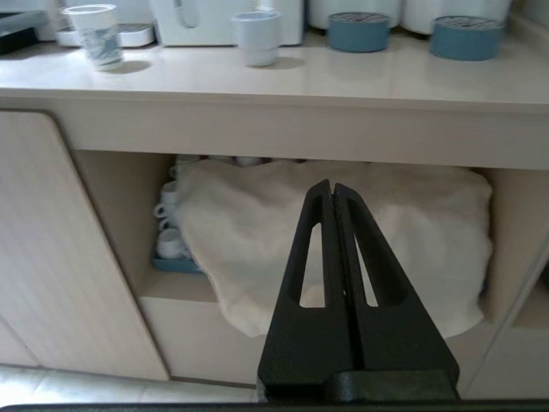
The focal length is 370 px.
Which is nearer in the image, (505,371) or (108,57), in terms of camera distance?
(108,57)

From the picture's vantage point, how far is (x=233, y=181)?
0.894 m

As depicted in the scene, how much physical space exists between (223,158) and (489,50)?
0.612 meters

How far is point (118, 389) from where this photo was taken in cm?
113.8

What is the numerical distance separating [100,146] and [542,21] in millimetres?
881

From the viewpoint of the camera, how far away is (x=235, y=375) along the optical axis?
106.4 centimetres

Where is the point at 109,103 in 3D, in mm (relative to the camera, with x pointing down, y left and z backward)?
(-158, 252, -590)

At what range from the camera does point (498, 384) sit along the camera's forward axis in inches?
35.46

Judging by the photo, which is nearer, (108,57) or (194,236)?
(108,57)

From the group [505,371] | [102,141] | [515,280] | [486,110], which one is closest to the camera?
[486,110]

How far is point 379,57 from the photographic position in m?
0.666

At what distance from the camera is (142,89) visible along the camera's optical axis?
571mm

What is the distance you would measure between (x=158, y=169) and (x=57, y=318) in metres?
0.465

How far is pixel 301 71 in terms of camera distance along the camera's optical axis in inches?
24.14

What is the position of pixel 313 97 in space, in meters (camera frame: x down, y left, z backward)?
(-0.154, -0.055, -0.526)

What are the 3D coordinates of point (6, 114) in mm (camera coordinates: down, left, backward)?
(-147, 427, -624)

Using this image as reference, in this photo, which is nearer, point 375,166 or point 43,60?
point 43,60

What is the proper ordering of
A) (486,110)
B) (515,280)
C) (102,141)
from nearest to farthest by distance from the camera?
(486,110), (102,141), (515,280)

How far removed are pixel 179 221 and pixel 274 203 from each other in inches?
9.08

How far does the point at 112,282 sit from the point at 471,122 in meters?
0.777

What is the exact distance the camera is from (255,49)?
620 millimetres

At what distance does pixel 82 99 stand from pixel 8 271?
0.540 m

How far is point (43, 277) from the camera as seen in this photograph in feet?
2.902
